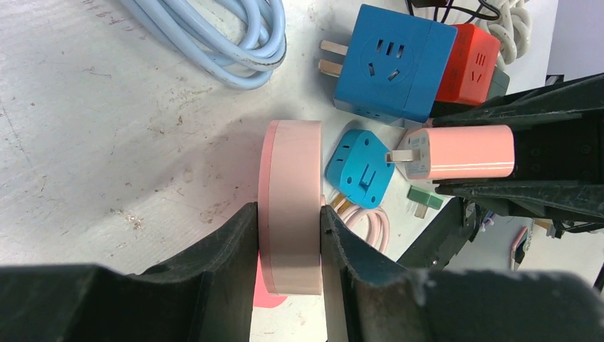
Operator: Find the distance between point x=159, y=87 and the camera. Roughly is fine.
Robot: Measured from the camera, point x=159, y=87 is 161 mm away.
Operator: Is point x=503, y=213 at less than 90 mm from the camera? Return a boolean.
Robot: False
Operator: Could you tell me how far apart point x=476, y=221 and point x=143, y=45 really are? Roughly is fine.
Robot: Straight-line distance, point x=476, y=221 to point x=143, y=45: 553 mm.
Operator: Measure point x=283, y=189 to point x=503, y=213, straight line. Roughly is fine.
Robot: A string stretched from point x=283, y=189 to point x=503, y=213 would measure 167 mm.
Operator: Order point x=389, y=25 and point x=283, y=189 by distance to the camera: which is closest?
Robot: Between point x=389, y=25 and point x=283, y=189, the one more in the foreground is point x=283, y=189.
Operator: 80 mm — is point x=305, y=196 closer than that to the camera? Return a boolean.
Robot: False
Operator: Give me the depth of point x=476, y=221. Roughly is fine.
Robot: The range from the camera to point x=476, y=221 is 527 mm.
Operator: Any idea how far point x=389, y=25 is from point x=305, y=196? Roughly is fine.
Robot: distance from point x=389, y=25 to point x=305, y=196 is roughly 119 mm
